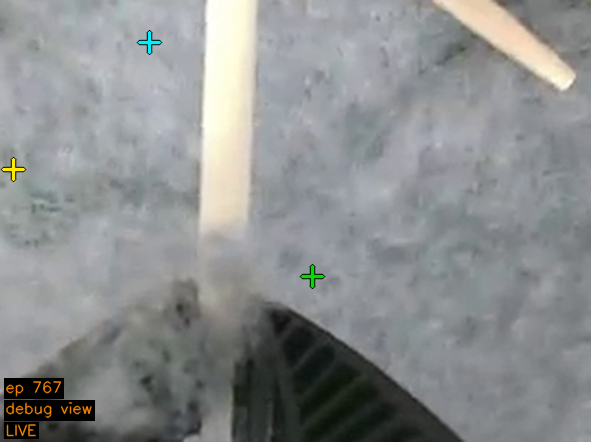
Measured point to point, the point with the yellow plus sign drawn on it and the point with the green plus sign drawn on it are 0.061m apart.
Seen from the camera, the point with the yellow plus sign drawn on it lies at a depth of 0.187m.
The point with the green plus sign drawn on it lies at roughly 0.197m from the camera.
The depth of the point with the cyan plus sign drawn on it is 0.172m.
